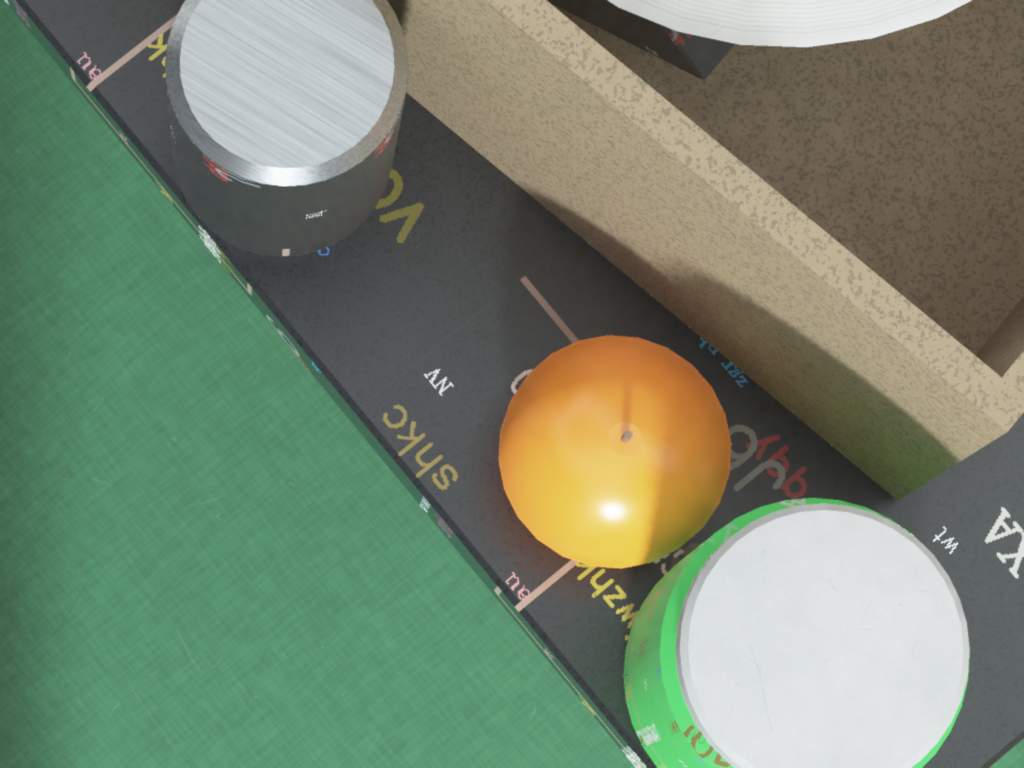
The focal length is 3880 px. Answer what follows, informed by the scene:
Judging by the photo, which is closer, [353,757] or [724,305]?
[724,305]

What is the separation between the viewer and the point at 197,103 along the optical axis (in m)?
1.046

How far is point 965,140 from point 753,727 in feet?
0.780

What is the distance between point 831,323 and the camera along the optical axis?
3.404 feet

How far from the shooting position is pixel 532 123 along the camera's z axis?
1090 millimetres

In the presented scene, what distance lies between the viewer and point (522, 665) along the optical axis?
6.393 feet

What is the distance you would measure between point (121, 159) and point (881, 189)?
85.2cm

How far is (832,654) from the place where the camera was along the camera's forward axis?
3.385 ft

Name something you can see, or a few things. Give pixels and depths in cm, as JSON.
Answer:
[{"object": "can", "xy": [285, 116], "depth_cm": 104.7}]

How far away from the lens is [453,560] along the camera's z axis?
1953 millimetres

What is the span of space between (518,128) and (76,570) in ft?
2.876

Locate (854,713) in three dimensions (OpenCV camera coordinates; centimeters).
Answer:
(9.1, 8.7, 103.0)

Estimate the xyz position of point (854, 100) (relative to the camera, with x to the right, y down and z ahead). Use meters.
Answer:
(0.104, -0.086, 1.181)

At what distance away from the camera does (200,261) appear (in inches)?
77.36

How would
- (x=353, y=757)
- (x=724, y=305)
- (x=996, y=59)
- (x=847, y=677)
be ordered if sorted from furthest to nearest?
1. (x=353, y=757)
2. (x=996, y=59)
3. (x=724, y=305)
4. (x=847, y=677)

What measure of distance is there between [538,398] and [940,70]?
0.570 ft

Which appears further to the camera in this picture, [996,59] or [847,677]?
[996,59]

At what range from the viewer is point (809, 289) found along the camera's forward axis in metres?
1.023
